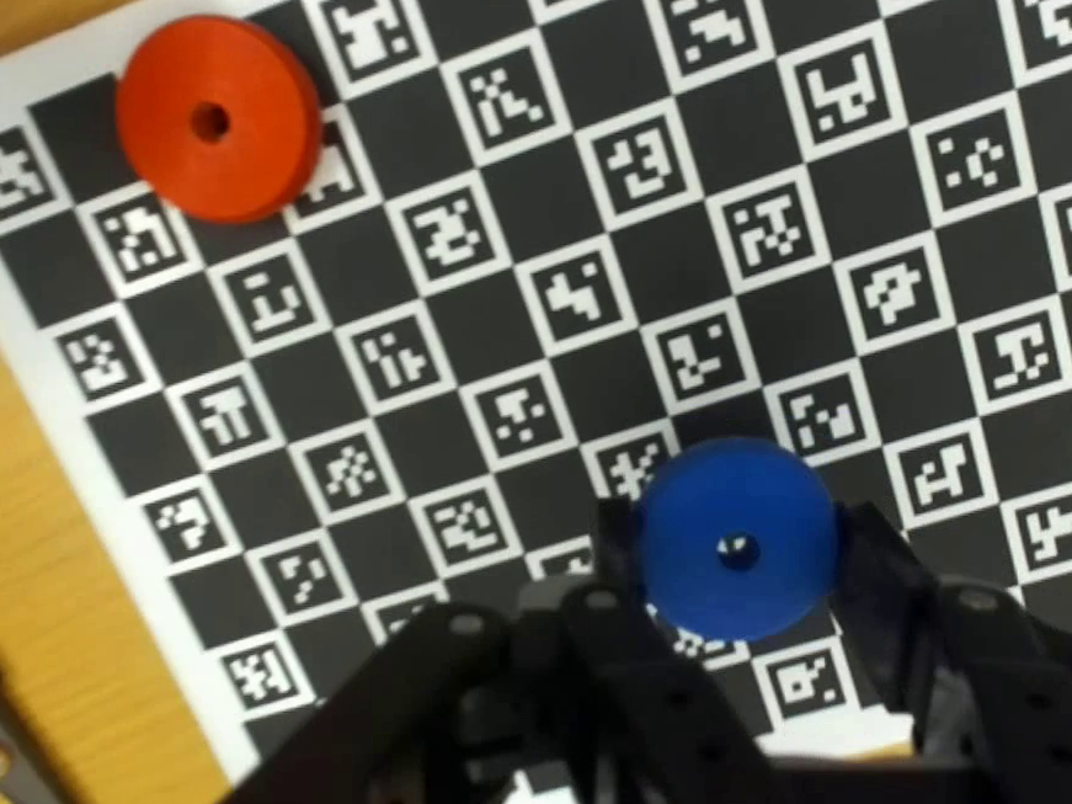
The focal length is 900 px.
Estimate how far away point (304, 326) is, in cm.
18.8
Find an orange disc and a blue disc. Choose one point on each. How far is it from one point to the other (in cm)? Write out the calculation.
Orange disc: at (216, 100), depth: about 16.5 cm
Blue disc: at (735, 547), depth: about 16.7 cm
Offset across the image: about 12.6 cm
Depth offset = 16.7 - 16.5 = 0.2 cm
Straight-line distance = sqrt(offset across the image^2 + depth offset^2) = sqrt(12.6^2 + 0.2^2) = 12.6 cm
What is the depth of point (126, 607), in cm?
22.6
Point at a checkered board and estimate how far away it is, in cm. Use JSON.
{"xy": [916, 229], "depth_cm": 17.6}
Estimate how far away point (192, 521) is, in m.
0.202
